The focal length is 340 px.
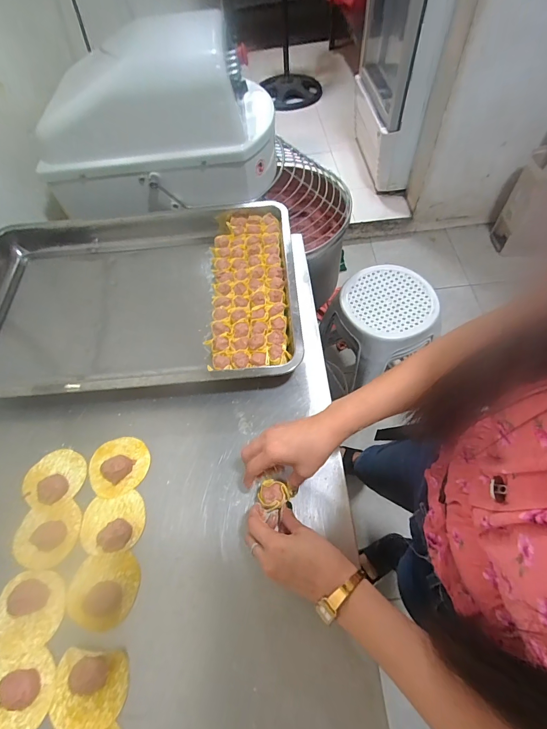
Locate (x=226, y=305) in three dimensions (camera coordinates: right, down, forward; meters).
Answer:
(-0.079, -0.100, 0.582)

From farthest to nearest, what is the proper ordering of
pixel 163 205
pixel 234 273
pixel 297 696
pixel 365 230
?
pixel 365 230
pixel 163 205
pixel 234 273
pixel 297 696

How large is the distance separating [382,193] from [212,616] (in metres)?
1.974

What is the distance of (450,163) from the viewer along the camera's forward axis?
60.06 inches

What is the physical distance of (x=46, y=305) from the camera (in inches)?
29.37

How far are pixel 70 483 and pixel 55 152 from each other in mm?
730

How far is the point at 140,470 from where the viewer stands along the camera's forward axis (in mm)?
477

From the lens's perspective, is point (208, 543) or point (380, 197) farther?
point (380, 197)

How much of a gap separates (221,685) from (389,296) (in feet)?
3.042

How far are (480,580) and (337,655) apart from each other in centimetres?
19.6

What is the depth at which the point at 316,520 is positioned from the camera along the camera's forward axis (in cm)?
43.1

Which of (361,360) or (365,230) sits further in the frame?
(365,230)

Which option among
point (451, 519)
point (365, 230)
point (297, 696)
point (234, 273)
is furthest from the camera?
point (365, 230)

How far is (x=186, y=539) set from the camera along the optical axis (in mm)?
429

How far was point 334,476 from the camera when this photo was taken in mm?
455

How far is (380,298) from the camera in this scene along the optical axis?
0.999m

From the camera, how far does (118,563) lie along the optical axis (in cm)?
42.0

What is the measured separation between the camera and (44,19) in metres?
1.029

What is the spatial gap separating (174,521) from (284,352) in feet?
0.908

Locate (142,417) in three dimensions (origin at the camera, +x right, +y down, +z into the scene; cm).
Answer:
(-19.9, 8.1, 52.5)

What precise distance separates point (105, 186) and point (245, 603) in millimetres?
835

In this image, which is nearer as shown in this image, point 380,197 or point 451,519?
point 451,519

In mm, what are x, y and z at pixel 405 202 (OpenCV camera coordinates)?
(698, -853, 1815)
